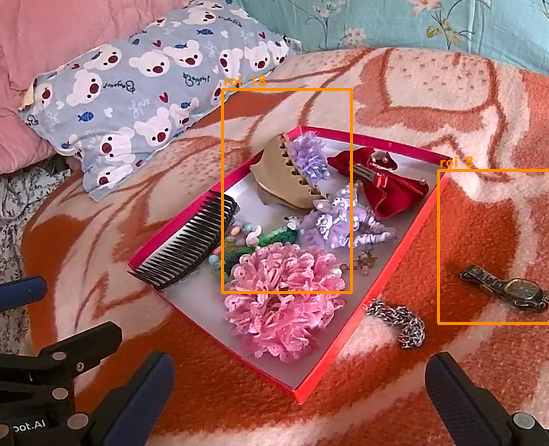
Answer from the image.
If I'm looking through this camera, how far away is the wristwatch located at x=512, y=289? around 19.1 centimetres
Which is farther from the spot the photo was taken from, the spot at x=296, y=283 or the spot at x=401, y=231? the spot at x=401, y=231
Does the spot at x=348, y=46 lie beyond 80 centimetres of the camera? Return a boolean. false
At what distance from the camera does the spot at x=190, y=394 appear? around 19.8 centimetres
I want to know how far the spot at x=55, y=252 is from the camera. around 41.8 centimetres
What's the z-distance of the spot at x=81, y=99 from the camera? around 46.9 centimetres
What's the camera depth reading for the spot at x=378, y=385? around 18.6 centimetres
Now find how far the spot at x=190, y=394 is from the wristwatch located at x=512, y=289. around 25.3 centimetres
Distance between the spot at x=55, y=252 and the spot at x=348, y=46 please around 66.8 centimetres
